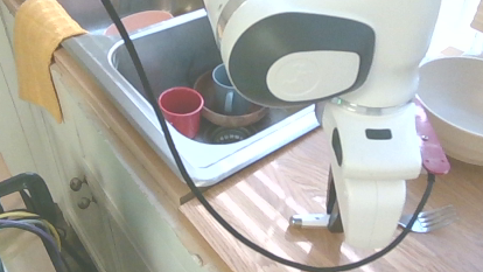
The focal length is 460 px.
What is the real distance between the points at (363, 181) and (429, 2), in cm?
15.2
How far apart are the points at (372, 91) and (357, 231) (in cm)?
12.2
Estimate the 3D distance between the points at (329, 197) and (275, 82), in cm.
26.1
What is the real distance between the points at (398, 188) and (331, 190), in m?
0.16
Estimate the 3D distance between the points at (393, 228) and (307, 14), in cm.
20.3
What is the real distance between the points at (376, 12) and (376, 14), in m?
0.002
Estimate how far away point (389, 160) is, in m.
0.37
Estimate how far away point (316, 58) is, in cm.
32.8
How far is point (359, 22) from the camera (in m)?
0.33
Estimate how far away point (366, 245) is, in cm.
40.3
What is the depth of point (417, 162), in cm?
36.8
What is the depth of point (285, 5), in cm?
32.6
